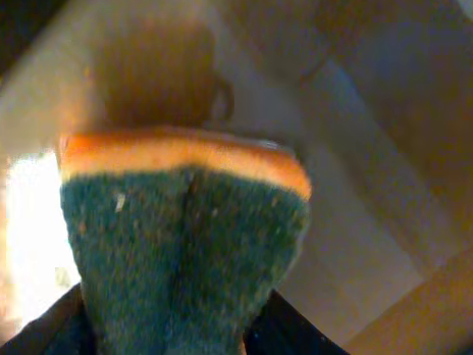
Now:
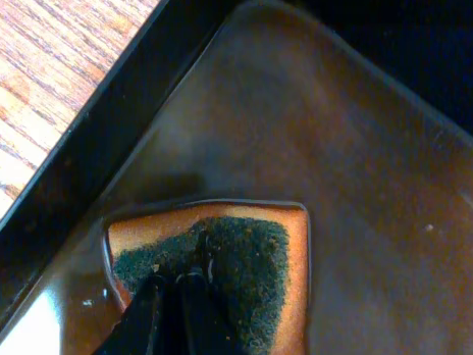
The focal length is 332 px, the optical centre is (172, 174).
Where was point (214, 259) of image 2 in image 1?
moved
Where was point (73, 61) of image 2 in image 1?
out of view
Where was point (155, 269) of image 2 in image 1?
moved
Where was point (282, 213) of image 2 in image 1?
moved
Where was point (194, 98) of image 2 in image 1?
out of view
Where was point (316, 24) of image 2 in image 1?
out of view
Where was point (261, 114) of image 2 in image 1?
out of view
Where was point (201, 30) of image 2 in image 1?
out of view
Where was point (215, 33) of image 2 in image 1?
out of view
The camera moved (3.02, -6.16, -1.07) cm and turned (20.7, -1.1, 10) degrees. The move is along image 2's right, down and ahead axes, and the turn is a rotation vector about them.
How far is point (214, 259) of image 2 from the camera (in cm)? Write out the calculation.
In image 1: it moved, so can't triangulate
Depth by eye: about 9.4 cm
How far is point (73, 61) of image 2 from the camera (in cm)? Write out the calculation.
In image 1: out of view, so can't triangulate
Depth by eye: about 10.9 cm
